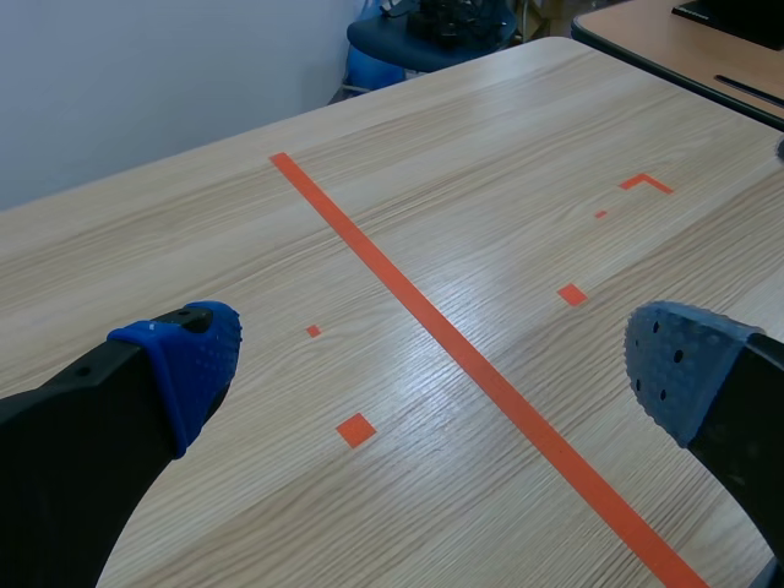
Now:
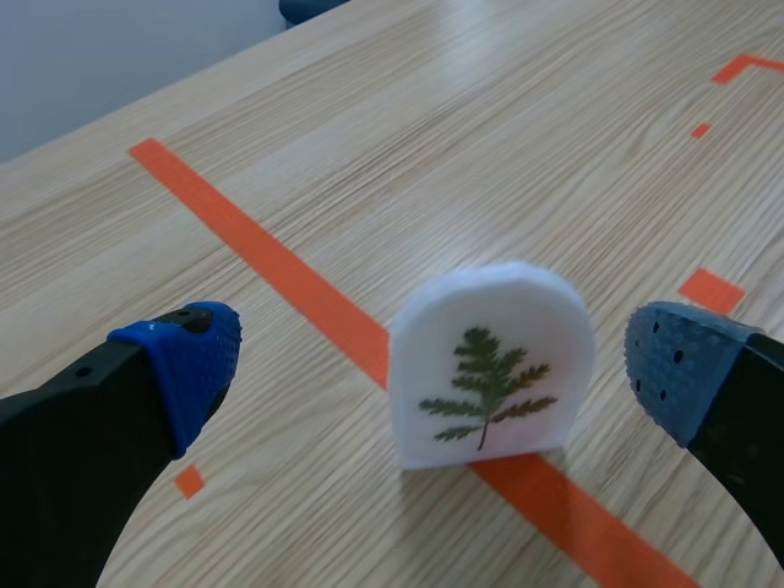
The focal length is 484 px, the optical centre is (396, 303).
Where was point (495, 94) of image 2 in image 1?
[494, 168]
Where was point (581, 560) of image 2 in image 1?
[479, 383]
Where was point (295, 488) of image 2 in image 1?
[363, 341]
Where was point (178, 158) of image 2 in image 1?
[300, 169]
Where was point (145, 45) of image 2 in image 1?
[232, 45]
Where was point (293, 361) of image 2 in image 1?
[364, 290]
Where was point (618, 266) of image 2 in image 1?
[532, 275]
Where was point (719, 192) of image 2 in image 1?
[596, 249]
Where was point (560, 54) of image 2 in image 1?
[540, 149]
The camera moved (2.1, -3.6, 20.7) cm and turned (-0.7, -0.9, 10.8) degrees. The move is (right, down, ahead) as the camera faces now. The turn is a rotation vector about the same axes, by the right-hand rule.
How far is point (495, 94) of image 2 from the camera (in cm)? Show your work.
Same point in image 1: (494, 168)
Lens distortion: small
Corrected for the turn = (494, 168) rotated by (0.7, 0.9, -10.8) degrees = (474, 144)
Shift in y = 144 - 94 = 50 px
Pixels from centre = 144 - 303 = -159 px
Depth = (focal length * move down - pixels from centre * move ahead) / shift = (484 * (-3.6) - (-159) * 20.7) / 50 = (-1742.4 - (-3291.3)) / 50 = 1548.9 / 50 = 31.0 cm
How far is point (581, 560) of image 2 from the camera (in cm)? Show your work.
Same point in image 1: (479, 383)
Lens distortion: small
Corrected for the turn = (479, 383) rotated by (0.7, 0.9, -10.8) degrees = (500, 360)
Shift in y = 360 - 560 = -200 px
Pixels from centre = 360 - 303 = 57 px
Depth = (focal length * move down - pixels from centre * move ahead) / shift = (484 * (-3.6) - 57 * 20.7) / (-200) = (-1742.4 - 1179.9) / (-200) = -2922.3 / (-200) = 14.6 cm
